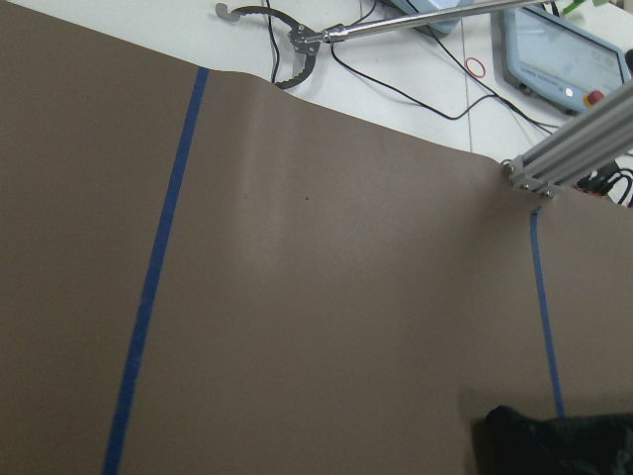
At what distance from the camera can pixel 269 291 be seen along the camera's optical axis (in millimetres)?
394

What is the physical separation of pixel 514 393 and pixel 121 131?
43.6 centimetres

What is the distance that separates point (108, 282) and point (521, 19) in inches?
34.20

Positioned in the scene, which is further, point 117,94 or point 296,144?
point 296,144

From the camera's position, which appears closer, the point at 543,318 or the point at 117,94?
the point at 117,94

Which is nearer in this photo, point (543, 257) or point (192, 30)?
point (543, 257)

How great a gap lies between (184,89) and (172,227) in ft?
0.47

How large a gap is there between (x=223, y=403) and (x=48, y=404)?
116 millimetres

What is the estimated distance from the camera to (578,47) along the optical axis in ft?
2.94

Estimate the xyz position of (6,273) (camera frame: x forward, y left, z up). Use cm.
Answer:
(32.8, 22.2, -2.4)

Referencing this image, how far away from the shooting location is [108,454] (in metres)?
0.31

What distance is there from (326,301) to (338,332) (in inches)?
1.16

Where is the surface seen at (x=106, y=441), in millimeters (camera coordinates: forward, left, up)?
(311, 143, -137)

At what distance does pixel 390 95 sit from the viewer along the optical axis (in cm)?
69.3

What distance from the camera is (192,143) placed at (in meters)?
0.42

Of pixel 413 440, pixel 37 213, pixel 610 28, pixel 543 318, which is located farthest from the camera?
pixel 610 28

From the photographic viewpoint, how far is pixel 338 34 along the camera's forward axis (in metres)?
0.65

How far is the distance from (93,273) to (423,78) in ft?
1.93

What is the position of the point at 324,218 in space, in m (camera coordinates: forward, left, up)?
(0.442, -0.008, 0.021)

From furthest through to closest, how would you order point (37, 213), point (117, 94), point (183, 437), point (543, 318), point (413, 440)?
point (543, 318)
point (117, 94)
point (413, 440)
point (37, 213)
point (183, 437)

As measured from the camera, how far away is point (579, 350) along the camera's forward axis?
1.607 feet

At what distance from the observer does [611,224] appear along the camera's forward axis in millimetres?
597

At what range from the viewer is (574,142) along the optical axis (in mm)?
471
